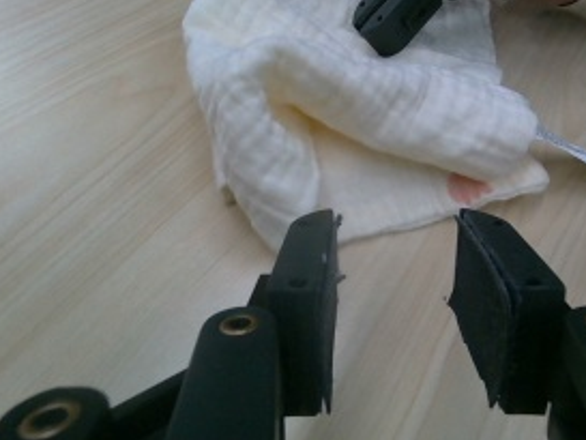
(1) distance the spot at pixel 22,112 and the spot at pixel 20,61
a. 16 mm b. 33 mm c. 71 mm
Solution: b. 33 mm
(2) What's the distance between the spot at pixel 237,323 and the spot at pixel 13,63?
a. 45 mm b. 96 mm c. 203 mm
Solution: c. 203 mm
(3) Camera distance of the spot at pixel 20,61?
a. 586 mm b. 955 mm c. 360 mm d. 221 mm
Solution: d. 221 mm
